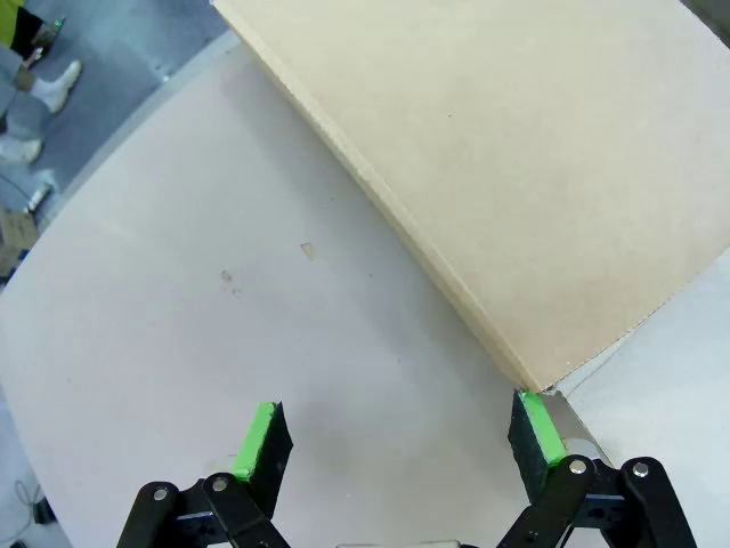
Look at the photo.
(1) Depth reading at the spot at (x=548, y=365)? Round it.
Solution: roughly 0.12 metres
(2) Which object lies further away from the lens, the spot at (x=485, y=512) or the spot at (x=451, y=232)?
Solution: the spot at (x=485, y=512)
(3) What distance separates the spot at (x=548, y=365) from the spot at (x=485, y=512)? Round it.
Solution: roughly 0.15 metres
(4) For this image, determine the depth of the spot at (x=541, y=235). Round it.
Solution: roughly 0.12 metres
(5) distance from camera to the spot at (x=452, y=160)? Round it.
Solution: roughly 0.13 metres
